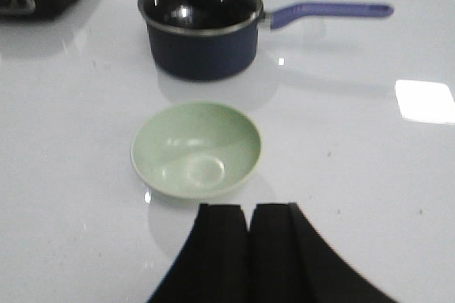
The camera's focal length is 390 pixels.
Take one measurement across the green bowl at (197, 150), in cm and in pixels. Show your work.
Physical span ≈ 13.4 cm
Opposite edges: (130, 150), (259, 150)
Span in pixels = 259 - 130 = 129 px
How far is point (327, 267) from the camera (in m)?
0.083
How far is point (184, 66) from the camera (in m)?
0.534
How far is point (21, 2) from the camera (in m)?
0.604
